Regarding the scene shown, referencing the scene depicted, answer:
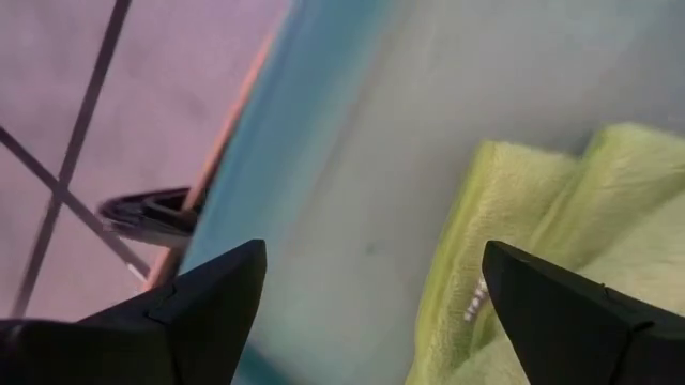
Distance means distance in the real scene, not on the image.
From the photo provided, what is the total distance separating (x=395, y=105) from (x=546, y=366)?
121 millimetres

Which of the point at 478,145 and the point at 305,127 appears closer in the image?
the point at 478,145

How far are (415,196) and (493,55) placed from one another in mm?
70

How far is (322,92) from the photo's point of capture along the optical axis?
0.177 metres

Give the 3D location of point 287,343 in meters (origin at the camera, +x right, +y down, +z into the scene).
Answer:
(-0.033, 0.083, 0.193)

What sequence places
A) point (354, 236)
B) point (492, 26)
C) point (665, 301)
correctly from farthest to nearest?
1. point (354, 236)
2. point (492, 26)
3. point (665, 301)

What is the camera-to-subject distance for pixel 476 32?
0.491ft

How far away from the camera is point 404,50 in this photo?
0.527ft

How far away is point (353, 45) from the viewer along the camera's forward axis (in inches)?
6.65

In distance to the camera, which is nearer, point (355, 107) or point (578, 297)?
point (578, 297)

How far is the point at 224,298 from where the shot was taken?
77 millimetres

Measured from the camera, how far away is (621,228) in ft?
0.388

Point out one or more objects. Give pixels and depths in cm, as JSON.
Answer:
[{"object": "lime-green towel", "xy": [533, 222], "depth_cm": 13.1}]

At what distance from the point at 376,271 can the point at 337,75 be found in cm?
10.0

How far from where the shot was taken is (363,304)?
17.7cm

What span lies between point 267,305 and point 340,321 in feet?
0.146

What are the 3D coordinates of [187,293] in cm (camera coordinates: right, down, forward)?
(-3.1, 1.9, 6.8)

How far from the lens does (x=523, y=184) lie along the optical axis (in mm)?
129
